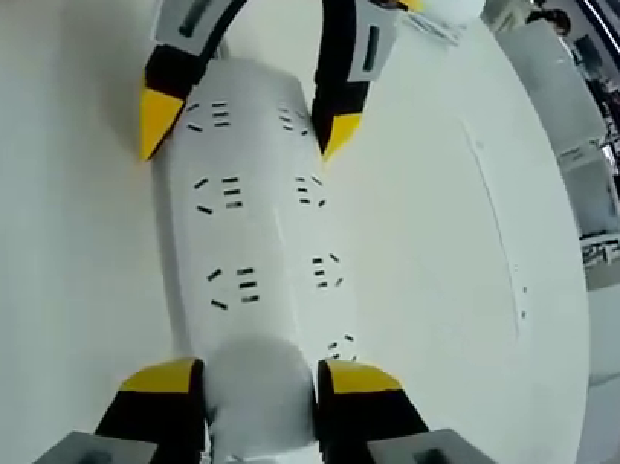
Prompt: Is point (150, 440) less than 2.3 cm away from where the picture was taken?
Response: No

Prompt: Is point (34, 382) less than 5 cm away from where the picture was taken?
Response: No

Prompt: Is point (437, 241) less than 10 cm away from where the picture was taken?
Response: No

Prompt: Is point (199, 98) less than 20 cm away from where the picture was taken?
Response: Yes

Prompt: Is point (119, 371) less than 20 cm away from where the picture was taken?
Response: Yes

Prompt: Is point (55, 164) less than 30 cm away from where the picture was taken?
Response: Yes

